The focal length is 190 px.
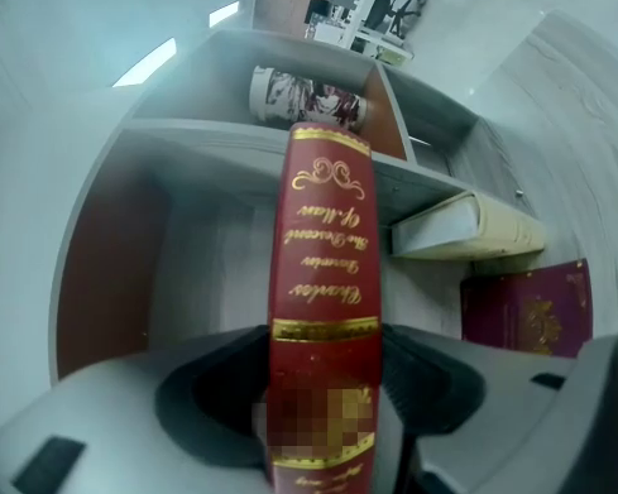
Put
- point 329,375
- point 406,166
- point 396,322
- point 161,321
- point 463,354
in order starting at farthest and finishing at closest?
point 396,322, point 161,321, point 406,166, point 329,375, point 463,354

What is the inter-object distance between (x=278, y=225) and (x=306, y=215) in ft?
0.046

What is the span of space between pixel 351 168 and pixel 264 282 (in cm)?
18.3

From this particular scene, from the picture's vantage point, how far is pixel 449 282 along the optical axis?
0.298 metres

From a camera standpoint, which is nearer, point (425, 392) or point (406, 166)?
point (425, 392)

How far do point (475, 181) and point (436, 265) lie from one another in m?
0.215

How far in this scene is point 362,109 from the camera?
25.8 centimetres

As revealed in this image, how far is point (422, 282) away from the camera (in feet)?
0.937

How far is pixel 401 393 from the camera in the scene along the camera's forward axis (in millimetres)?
65

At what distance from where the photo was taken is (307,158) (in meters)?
0.092

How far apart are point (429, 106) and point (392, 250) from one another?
1.024ft

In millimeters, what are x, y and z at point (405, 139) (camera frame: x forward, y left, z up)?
(169, -101, 115)

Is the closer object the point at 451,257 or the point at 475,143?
the point at 451,257

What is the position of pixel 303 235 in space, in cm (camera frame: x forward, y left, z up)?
(8.2, 0.2, 0.5)

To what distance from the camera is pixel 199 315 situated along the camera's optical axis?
208 mm

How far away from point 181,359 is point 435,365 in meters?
0.078

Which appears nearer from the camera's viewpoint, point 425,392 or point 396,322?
point 425,392

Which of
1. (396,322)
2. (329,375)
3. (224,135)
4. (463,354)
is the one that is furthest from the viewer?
(396,322)

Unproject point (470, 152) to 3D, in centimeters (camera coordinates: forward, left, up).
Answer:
(30.9, -36.0, 21.1)

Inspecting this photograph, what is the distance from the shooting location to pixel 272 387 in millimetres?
70

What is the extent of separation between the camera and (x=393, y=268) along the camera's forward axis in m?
0.279

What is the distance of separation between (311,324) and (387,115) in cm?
25.2

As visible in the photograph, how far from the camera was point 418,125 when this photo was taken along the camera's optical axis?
13.19 inches
